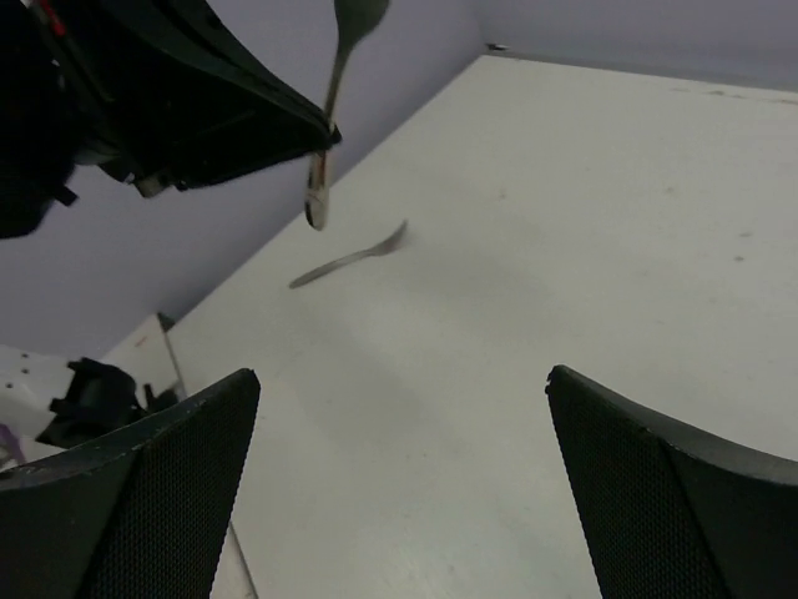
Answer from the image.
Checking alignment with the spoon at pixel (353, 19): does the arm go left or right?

left

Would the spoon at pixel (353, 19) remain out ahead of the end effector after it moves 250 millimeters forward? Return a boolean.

False

